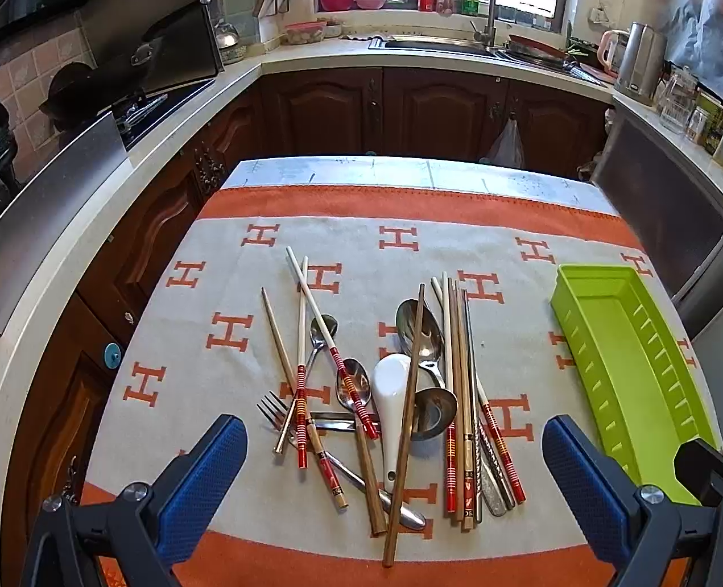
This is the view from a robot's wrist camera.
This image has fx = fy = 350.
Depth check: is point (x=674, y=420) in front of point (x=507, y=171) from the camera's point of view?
Yes.
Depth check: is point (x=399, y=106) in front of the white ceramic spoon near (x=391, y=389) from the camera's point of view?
No.
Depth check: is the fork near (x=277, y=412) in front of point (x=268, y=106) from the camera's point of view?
Yes.
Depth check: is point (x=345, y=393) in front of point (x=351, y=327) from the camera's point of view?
Yes.
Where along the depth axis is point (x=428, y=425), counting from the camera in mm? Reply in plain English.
Roughly 249 mm.
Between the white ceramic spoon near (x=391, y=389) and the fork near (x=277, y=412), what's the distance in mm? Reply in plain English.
Best guess: 101 mm.
